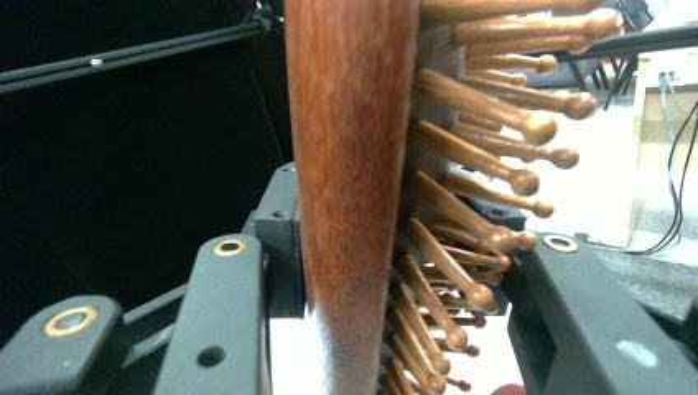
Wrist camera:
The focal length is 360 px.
Operator: please estimate depth for the point at column 76, row 231
Give it in mm.
Robot: 989 mm
Operator: please estimate depth for the point at column 563, row 246
Give it in mm.
Robot: 77 mm
Operator: please estimate depth for the point at column 563, row 206
Give it in mm.
Robot: 1708 mm
Operator: please estimate depth for the point at column 43, row 132
Give it in mm.
Robot: 885 mm
Operator: please estimate depth for the point at column 255, row 338
Give it in mm.
Robot: 54 mm
Operator: please estimate depth for the point at column 529, row 333
Give it in mm.
Robot: 74 mm
Operator: Guess how far the point at column 221, row 247 is from the lens. Give it in mm.
Robot: 77 mm
Operator: Roughly how far is the point at column 529, row 333 from the point at column 255, row 338 in the actual scene? Give it in mm.
Robot: 56 mm
